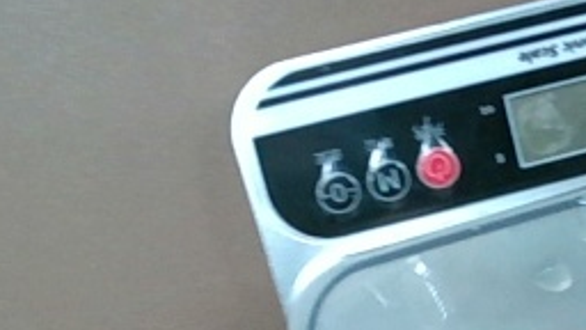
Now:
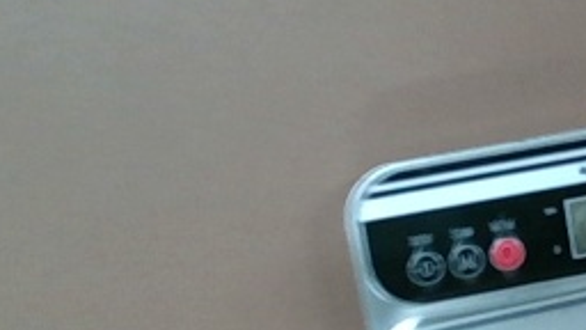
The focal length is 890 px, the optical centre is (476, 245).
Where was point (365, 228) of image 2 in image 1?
[257, 145]
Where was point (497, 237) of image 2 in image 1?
[424, 146]
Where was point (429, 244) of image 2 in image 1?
[339, 160]
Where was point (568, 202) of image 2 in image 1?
[509, 98]
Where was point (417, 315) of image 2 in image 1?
[330, 249]
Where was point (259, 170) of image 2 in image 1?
[124, 87]
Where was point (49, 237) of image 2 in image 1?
out of view
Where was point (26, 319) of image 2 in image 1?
out of view
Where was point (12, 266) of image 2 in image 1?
out of view
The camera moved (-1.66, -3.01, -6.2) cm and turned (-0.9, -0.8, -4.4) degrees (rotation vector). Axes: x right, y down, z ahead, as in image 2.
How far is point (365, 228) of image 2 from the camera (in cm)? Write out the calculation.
Same point in image 1: (257, 145)
Lens distortion: small
Corrected for the turn = (257, 145) rotated by (0.9, 0.8, 4.4) degrees = (279, 115)
Shift in y = 115 - 228 = -113 px
Pixels from centre = 115 - 245 = -130 px
Depth = (focal length * move down - pixels from centre * move ahead) / shift = (890 * (-3.01) - (-130) * (-6.2)) / (-113) = (-2678.9 - 806) / (-113) = -3484.9 / (-113) = 30.8 cm
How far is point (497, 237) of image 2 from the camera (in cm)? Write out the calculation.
Same point in image 1: (424, 146)
Lens distortion: small
Corrected for the turn = (424, 146) rotated by (0.9, 0.8, 4.4) degrees = (445, 129)
Shift in y = 129 - 237 = -108 px
Pixels from centre = 129 - 245 = -116 px
Depth = (focal length * move down - pixels from centre * move ahead) / shift = (890 * (-3.01) - (-116) * (-6.2)) / (-108) = (-2678.9 - 719.2) / (-108) = -3398.1 / (-108) = 31.5 cm
